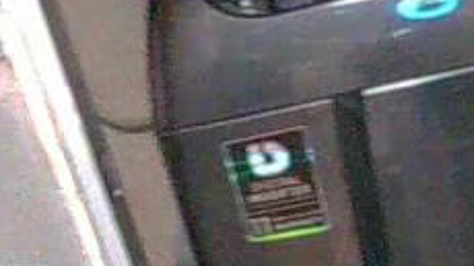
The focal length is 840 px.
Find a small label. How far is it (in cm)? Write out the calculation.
Position in the image: (271, 168)
Endpoints: (262, 135), (288, 239)
Apparent size = √((288 − 262)² + (239 − 135)²) = 107 px
Physical size ≈ 5.7 cm
Depth = focal length × physical size ÷ apparent size = 840 × 5.7 ÷ 107 = 44.7 cm
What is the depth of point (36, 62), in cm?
36.9
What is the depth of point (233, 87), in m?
0.417
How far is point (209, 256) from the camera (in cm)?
45.0
